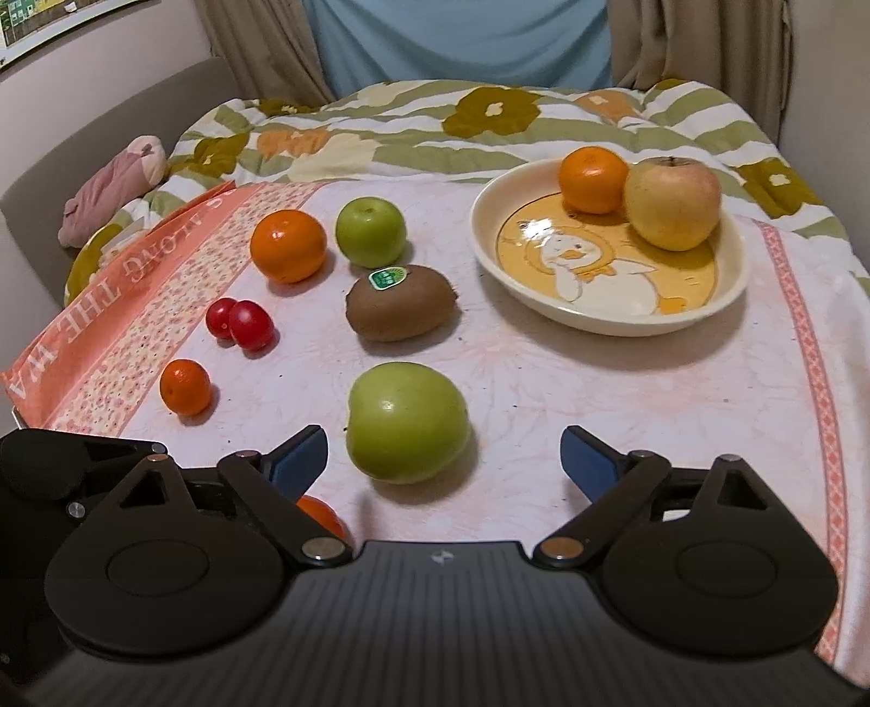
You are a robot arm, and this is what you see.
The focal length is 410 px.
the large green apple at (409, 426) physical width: 2 inches.
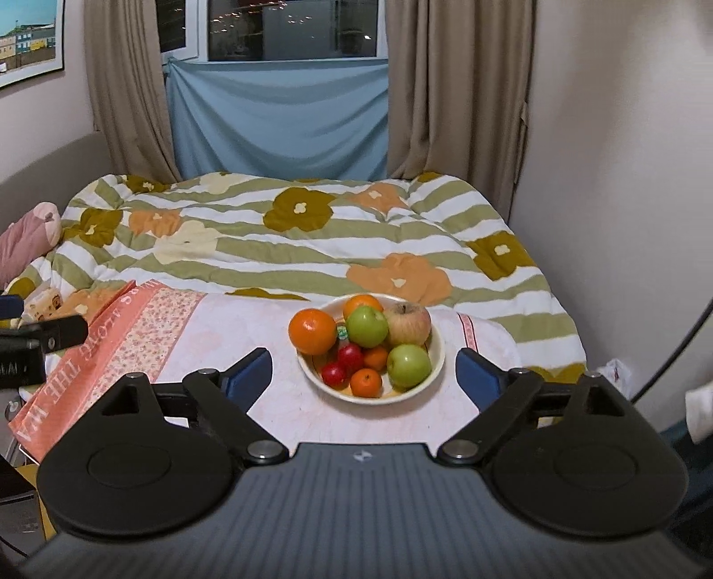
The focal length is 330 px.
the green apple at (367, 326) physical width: 2 inches.
